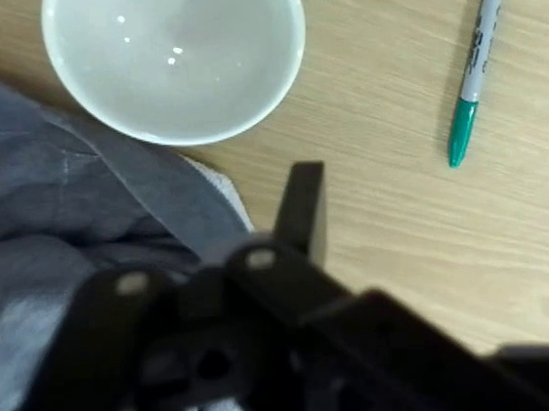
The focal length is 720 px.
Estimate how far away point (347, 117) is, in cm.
46.3
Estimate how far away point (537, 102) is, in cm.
47.9
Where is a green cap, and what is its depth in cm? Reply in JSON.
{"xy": [465, 108], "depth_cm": 45.5}
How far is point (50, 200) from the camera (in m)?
0.459
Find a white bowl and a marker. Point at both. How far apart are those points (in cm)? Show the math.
White bowl: at (174, 25), depth ≈ 41.1 cm
Marker: at (490, 1), depth ≈ 43.4 cm
Gap across the image ≈ 18.6 cm
Depth gap = 43.4 - 41.1 = 2.3 cm
Distance = √(gap across the image² + depth gap²) = √(18.6² + 2.3²) = 18.7 cm
